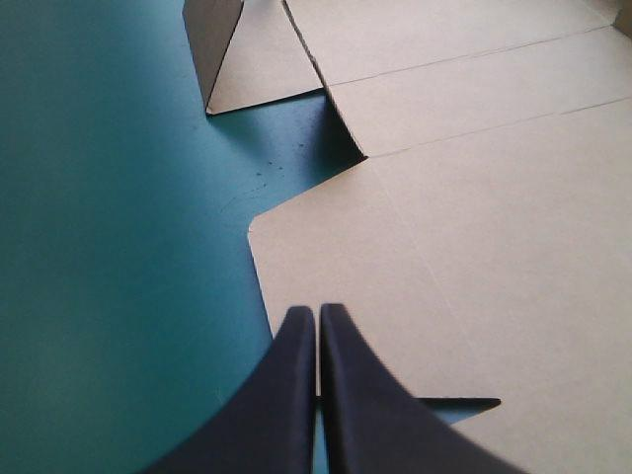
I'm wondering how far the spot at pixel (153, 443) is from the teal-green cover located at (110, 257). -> Roughly 0.124 m.
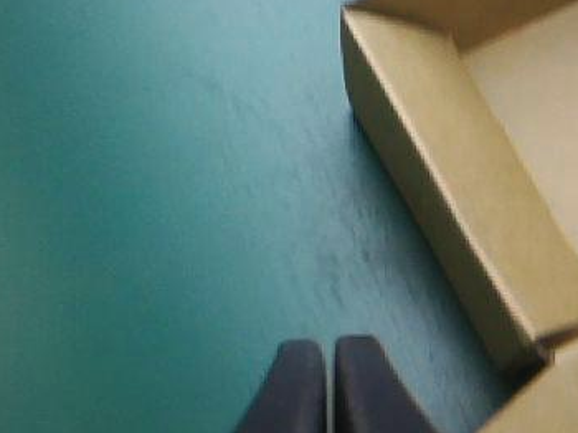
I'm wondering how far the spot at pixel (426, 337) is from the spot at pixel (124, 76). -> Roughly 0.218 m.
